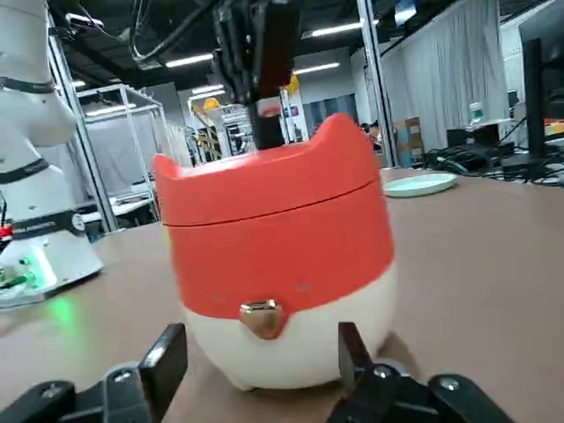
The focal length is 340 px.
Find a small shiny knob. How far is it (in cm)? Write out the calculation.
Pixel: (263, 317)
Endpoints: (243, 323), (284, 317)
Span in pixels = √((284 - 243)² + (323 - 317)²) = 41 px
Actual span ≈ 2.5 cm
Depth = focal length × actual span / span in pixels = 340 × 2.5 / 41 = 20.7 cm
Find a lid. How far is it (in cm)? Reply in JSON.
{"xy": [291, 176], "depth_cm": 19.2}
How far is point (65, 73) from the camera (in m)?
1.247
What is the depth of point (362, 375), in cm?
10.3
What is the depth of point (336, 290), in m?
0.210
